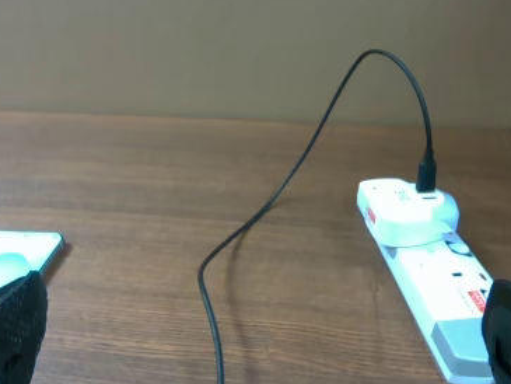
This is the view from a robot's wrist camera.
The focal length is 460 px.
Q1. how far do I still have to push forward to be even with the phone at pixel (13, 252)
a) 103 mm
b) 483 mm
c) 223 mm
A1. c)

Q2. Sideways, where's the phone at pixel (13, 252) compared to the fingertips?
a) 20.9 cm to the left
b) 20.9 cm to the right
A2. a)

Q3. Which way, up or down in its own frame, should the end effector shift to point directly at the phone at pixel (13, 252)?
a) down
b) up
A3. a)

